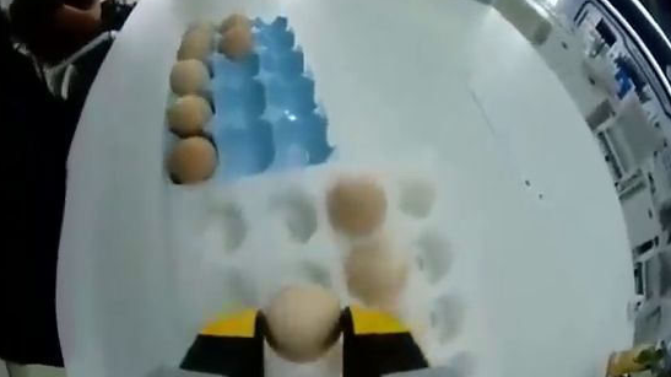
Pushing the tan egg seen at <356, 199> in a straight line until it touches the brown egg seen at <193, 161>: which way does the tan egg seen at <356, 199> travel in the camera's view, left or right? left
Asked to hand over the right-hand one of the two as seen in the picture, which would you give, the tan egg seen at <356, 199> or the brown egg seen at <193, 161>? the tan egg
